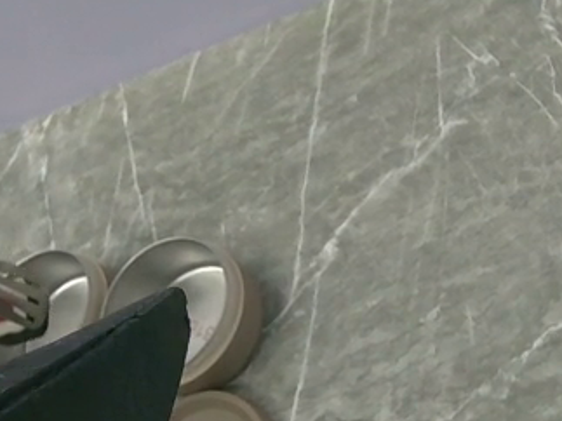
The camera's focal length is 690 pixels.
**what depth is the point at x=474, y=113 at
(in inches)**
21 in

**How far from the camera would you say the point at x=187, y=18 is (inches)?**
27 in

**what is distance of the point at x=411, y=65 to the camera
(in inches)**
23 in

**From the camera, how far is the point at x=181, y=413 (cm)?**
52 cm

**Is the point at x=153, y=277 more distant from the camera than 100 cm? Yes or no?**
no

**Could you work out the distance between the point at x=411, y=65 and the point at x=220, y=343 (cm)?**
29 cm

